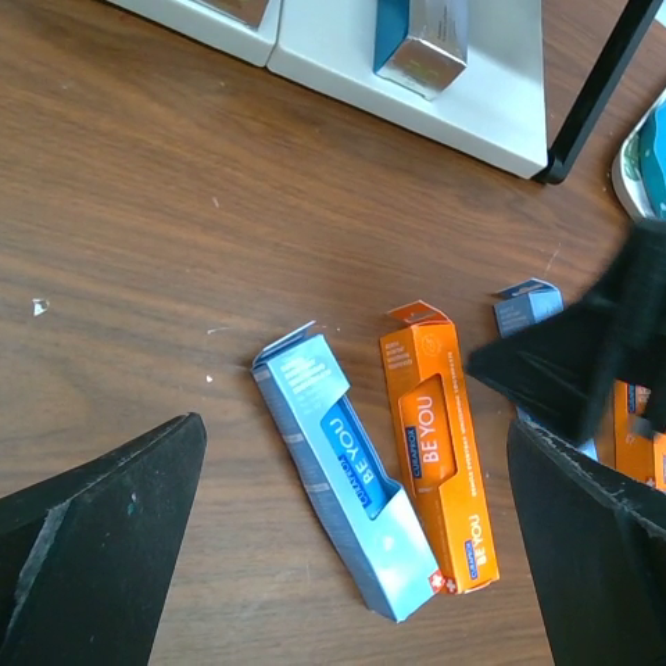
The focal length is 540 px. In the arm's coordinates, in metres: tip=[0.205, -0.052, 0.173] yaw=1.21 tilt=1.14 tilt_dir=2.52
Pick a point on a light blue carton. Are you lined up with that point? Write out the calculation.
Light blue carton: at (364, 509)
Where the gripper would land, going straight down: (209, 445)
Offset right in the image ≈ 0.079 m
Offset up in the image ≈ -0.033 m
Image right, in the arm's axes = (cos(yaw), sin(yaw)) = (cos(1.21), sin(1.21)) = (0.353, 0.936)
Image up, in the arm's axes = (-sin(yaw), cos(yaw)) = (-0.936, 0.353)
Move = offset right × image right + offset up × image up = 0.079 × (0.353, 0.936) + (-0.033) × (-0.936, 0.353) = (0.059, 0.062) m
New position = tip + move = (0.205, -0.052) + (0.059, 0.062) = (0.264, 0.010) m
Distance to move = √(0.059² + 0.062²) = 0.086 m
Lined up (within 0.02 m)? 0.086 ≥ 0.02, so no
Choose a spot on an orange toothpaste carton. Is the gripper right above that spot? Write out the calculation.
Orange toothpaste carton: at (650, 461)
Where the gripper would land, going straight down: (209, 445)
Offset right in the image ≈ 0.335 m
Offset up in the image ≈ -0.007 m
Image right, in the arm's axes = (cos(yaw), sin(yaw)) = (cos(1.21), sin(1.21)) = (0.353, 0.936)
Image up, in the arm's axes = (-sin(yaw), cos(yaw)) = (-0.936, 0.353)
Move = offset right × image right + offset up × image up = 0.335 × (0.353, 0.936) + (-0.007) × (-0.936, 0.353) = (0.125, 0.311) m
New position = tip + move = (0.205, -0.052) + (0.125, 0.311) = (0.330, 0.259) m
Distance to move = √(0.125² + 0.311²) = 0.335 m
Lined up (within 0.02 m)? 0.335 ≥ 0.02, so no
